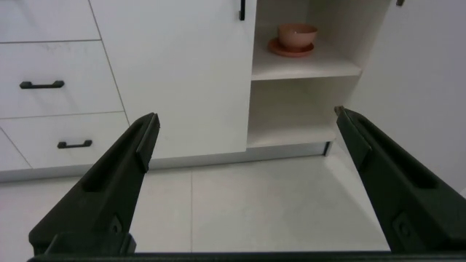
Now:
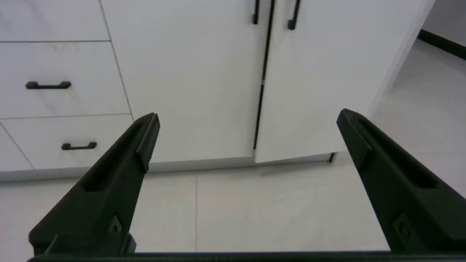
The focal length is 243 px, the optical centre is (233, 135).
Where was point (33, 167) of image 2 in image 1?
[30, 166]
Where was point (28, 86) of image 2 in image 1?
[22, 86]
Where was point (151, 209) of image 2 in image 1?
[147, 205]
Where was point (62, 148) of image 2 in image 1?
[58, 146]
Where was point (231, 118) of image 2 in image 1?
[223, 114]
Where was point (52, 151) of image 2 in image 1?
[48, 149]
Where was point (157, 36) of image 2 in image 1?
[147, 34]
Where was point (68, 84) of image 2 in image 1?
[61, 83]
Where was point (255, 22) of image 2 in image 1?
[242, 19]
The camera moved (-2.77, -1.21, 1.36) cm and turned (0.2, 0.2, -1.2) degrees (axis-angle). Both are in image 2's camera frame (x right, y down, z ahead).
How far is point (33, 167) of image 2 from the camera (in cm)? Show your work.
In image 1: (30, 166)
Lens distortion: small
With the camera's turn undone = (30, 166) rotated by (-0.2, -0.2, 1.2) degrees = (28, 163)
Parallax in x = 28 − 33 = -5 px, too small to triangulate
Depth by eye ≈ 82.6 cm
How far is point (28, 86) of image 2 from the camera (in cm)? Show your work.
In image 1: (22, 86)
Lens distortion: small
With the camera's turn undone = (22, 86) rotated by (-0.2, -0.2, 1.2) degrees = (22, 82)
Parallax in x = 22 − 28 = -6 px, too small to triangulate
Depth by eye ≈ 63.3 cm
